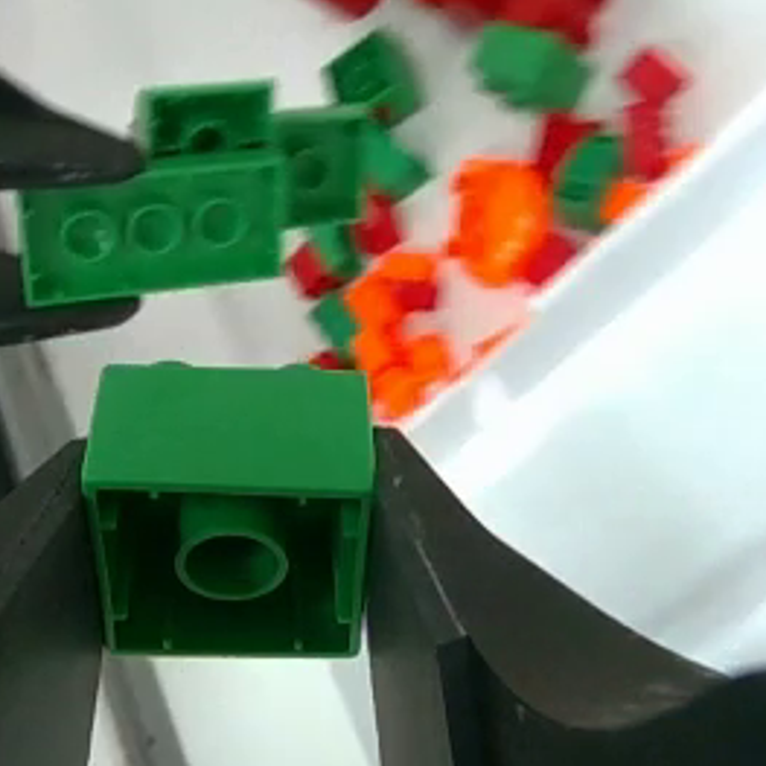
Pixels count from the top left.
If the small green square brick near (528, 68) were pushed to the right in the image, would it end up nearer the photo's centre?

no

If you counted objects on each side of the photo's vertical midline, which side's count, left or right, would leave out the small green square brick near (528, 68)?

left

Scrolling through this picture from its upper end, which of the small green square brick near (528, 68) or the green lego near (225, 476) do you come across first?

the small green square brick

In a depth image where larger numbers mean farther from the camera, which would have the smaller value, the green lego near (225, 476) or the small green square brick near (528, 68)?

the green lego

